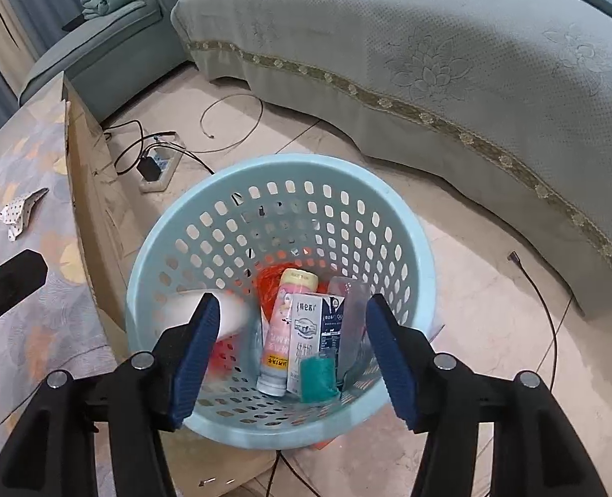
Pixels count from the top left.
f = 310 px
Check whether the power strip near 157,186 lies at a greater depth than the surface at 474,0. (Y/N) Y
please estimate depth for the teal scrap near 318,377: 0.309 metres
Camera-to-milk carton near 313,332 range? 0.345 metres
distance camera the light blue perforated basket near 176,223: 0.301 metres
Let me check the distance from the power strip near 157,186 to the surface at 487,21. 0.852 metres
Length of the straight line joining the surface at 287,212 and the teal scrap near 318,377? 0.192 metres
